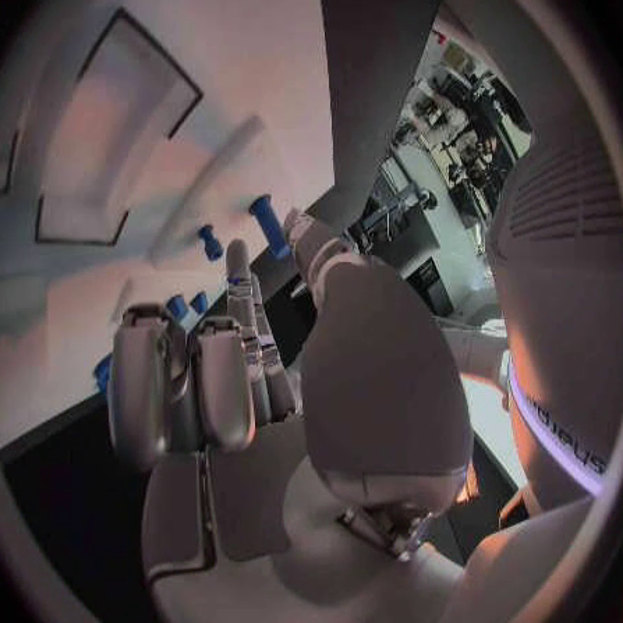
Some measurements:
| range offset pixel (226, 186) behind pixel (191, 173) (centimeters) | 2.7 |
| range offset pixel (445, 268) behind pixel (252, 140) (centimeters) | 244.3 |
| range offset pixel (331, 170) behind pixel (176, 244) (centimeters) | 8.6 |
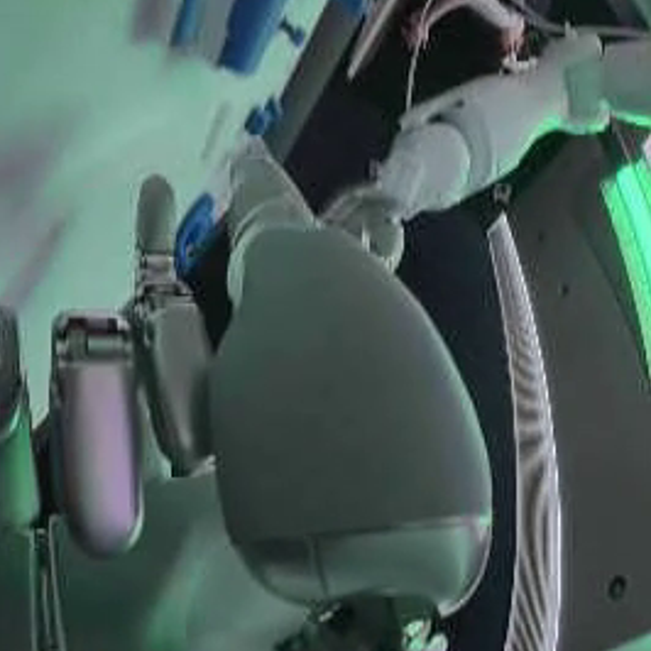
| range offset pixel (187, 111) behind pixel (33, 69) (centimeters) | 11.3 |
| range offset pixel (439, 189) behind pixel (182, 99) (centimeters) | 22.8 |
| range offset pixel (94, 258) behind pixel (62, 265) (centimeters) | 3.1 |
